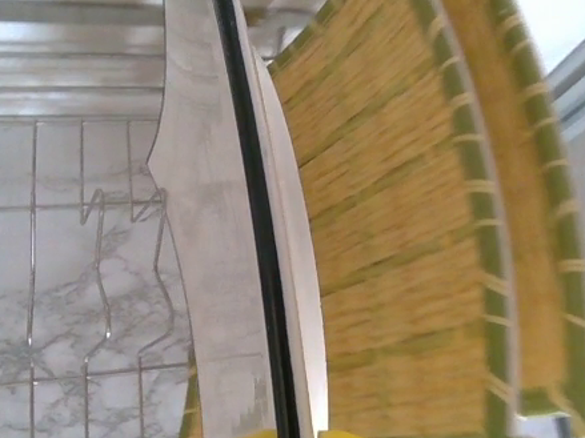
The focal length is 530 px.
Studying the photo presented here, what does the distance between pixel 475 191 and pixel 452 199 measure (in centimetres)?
1.1

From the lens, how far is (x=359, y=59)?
0.778 feet

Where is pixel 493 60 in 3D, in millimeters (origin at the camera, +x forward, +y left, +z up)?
(212, -80, 63)

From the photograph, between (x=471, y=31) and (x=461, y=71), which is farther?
(x=471, y=31)

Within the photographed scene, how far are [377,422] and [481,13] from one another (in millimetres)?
167

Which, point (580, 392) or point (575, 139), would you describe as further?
point (575, 139)

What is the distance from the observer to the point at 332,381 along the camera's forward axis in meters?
0.223

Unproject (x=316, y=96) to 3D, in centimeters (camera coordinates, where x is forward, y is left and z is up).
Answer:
(26.4, -1.2, 6.0)

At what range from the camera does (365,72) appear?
23.3 cm

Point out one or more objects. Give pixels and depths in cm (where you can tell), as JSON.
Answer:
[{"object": "whitish plate", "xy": [185, 171]}, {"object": "dish rack", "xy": [35, 197], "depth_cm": 36.1}]

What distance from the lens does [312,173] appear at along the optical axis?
0.856ft

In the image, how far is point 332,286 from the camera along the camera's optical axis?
0.235 meters

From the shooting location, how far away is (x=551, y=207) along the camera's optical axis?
0.188 metres

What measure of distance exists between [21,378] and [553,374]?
30.3 centimetres

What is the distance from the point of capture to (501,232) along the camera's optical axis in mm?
167

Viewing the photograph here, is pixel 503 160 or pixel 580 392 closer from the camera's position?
pixel 580 392

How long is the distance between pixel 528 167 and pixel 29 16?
267 mm

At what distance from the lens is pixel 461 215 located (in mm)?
182
